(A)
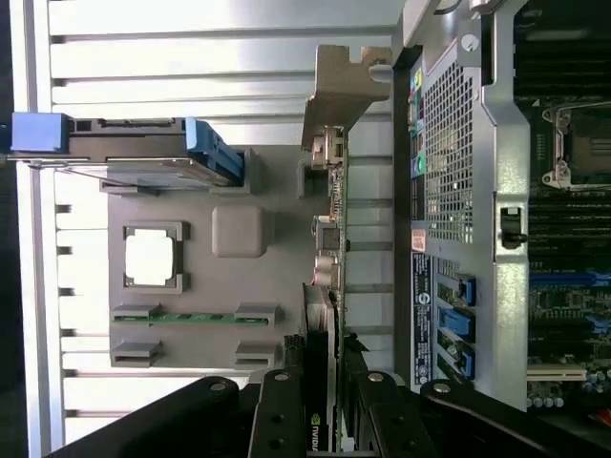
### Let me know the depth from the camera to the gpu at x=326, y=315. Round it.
roughly 14 centimetres

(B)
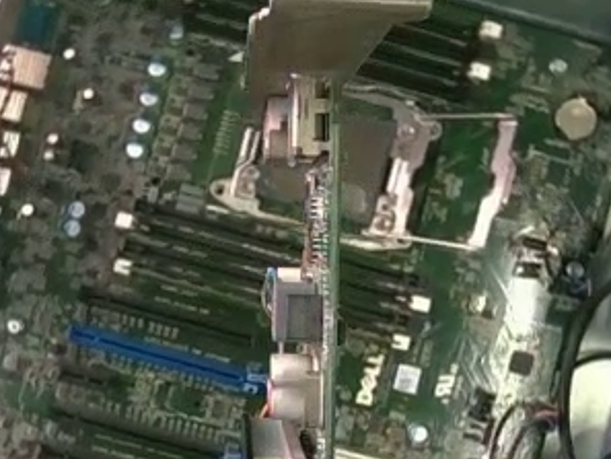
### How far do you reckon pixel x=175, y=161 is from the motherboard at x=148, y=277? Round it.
roughly 6 centimetres

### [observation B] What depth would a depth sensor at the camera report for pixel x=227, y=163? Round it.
roughly 41 centimetres

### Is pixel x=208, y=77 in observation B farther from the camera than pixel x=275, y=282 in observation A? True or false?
true

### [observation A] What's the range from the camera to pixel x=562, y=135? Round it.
roughly 32 centimetres

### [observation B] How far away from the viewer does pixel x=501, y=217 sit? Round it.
roughly 41 centimetres

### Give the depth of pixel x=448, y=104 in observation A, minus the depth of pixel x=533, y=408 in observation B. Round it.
-16 centimetres

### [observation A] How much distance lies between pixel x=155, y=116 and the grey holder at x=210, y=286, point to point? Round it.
roughly 17 centimetres

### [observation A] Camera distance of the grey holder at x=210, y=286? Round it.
roughly 35 centimetres

